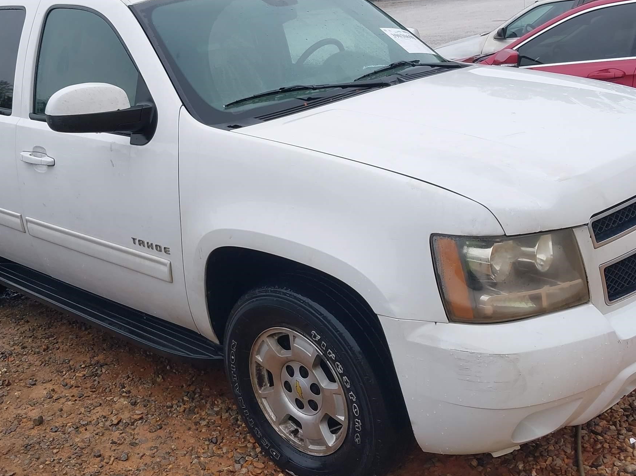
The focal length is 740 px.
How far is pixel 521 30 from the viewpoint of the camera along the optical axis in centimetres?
953

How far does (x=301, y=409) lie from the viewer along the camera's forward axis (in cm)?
287

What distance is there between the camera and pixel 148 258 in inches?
124

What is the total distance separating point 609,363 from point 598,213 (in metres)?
0.46

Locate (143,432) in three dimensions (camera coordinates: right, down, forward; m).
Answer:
(-0.80, 0.88, 3.37)

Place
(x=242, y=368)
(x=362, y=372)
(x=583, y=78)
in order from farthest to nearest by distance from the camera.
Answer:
(x=583, y=78)
(x=242, y=368)
(x=362, y=372)

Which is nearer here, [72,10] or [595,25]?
[72,10]

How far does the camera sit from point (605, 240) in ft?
7.74

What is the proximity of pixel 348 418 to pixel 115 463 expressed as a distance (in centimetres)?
115

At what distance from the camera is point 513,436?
2.36 metres

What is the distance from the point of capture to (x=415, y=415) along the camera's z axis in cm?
241

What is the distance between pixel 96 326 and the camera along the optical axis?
11.9ft

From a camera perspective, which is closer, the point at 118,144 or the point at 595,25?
the point at 118,144

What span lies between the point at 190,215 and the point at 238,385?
714 mm

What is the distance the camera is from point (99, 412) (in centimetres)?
355

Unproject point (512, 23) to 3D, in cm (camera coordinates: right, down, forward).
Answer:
(251, -278, 953)

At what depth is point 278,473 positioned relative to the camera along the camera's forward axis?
302 centimetres

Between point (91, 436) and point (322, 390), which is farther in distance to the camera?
point (91, 436)

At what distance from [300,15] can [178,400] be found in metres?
1.98

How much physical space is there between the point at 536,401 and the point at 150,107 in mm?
1820

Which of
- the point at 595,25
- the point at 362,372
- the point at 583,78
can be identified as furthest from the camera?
the point at 595,25

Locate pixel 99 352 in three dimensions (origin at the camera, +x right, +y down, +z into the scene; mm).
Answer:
(-1231, 644, 4157)

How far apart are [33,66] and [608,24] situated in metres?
4.45
